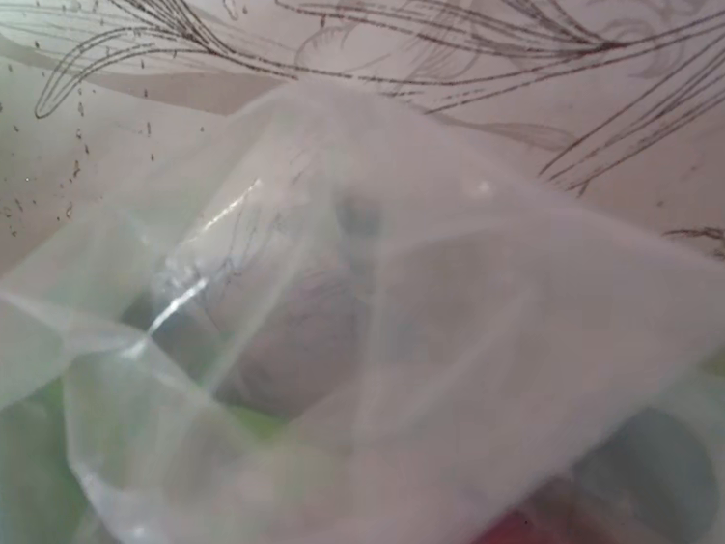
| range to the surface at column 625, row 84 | 5.7 in |
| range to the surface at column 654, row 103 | 5.7 in |
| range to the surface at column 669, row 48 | 5.6 in |
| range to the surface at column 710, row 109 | 5.6 in |
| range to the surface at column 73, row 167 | 7.0 in |
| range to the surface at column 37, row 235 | 7.4 in |
